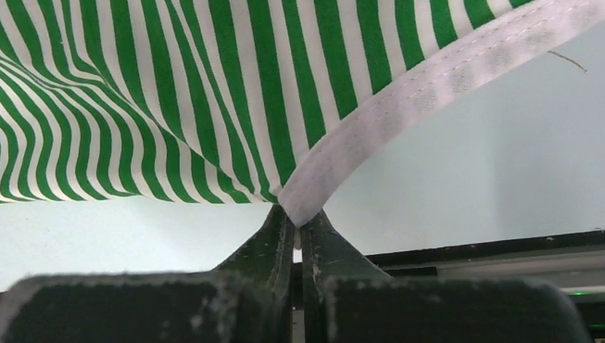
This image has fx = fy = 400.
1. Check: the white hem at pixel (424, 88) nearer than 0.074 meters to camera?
No.
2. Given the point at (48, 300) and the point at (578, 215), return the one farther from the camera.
The point at (578, 215).
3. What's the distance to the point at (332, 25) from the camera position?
Approx. 0.119 meters.
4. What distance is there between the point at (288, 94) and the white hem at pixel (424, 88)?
Approx. 0.044 meters.
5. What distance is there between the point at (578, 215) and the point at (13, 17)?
Approx. 0.222 meters.
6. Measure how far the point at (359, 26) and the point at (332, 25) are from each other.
Approx. 0.008 meters.
